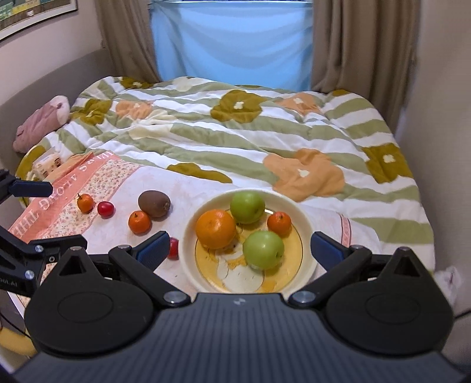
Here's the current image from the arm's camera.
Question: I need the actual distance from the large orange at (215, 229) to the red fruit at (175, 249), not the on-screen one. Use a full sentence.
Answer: The estimated distance from the red fruit at (175, 249) to the large orange at (215, 229) is 0.071m.

